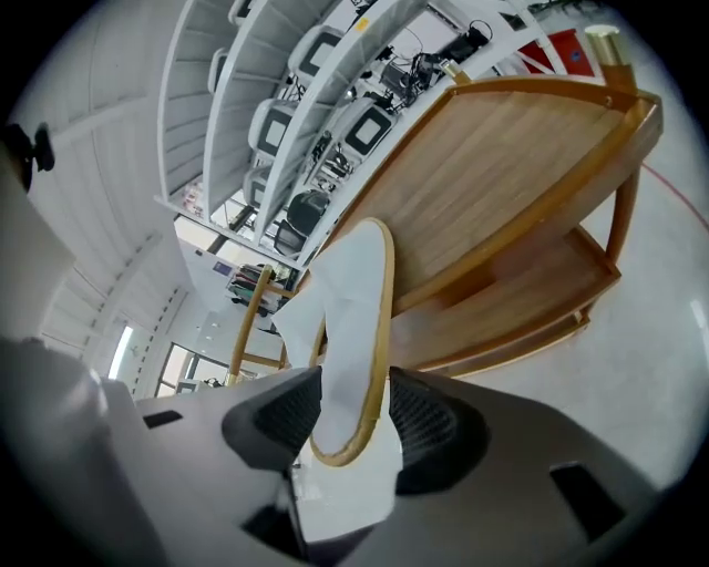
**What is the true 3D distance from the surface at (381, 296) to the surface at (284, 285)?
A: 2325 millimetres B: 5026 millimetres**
B: 5026 millimetres

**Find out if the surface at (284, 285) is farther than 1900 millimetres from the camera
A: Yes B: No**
A: Yes

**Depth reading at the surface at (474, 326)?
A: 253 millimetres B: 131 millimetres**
A: 253 millimetres

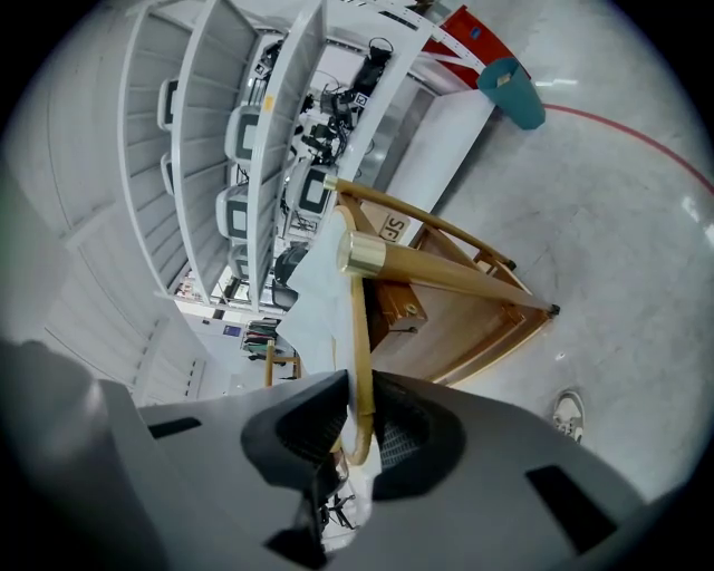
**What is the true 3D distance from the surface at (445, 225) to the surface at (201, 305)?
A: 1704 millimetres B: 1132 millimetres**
A: 1704 millimetres

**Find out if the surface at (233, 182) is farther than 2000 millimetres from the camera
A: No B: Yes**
A: No

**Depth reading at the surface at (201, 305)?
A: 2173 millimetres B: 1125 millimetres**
B: 1125 millimetres

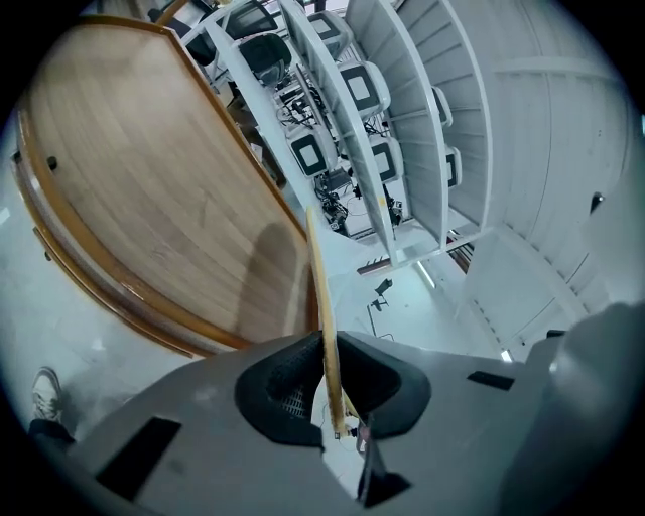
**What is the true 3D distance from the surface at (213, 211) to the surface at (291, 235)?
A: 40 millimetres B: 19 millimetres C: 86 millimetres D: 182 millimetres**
D: 182 millimetres

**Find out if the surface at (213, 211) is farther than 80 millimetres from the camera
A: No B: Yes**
B: Yes

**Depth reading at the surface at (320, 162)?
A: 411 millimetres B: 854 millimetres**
B: 854 millimetres

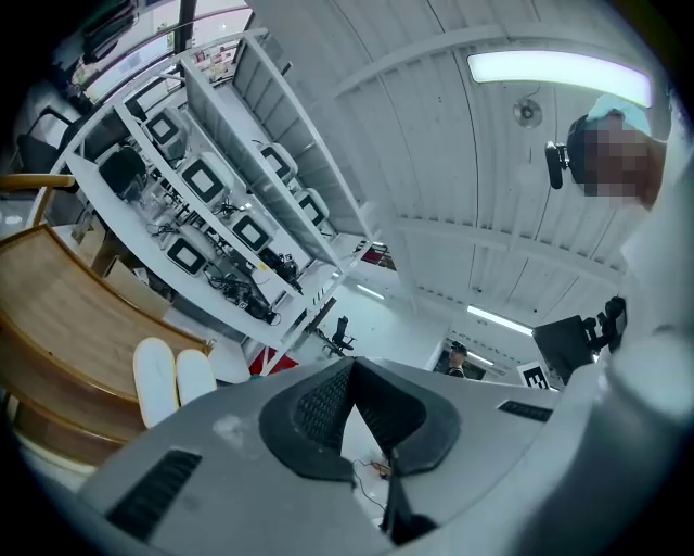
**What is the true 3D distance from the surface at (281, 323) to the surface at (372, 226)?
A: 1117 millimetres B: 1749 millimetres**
B: 1749 millimetres

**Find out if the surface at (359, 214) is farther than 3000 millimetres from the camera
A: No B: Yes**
A: No

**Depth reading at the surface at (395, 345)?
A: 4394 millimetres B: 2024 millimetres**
A: 4394 millimetres

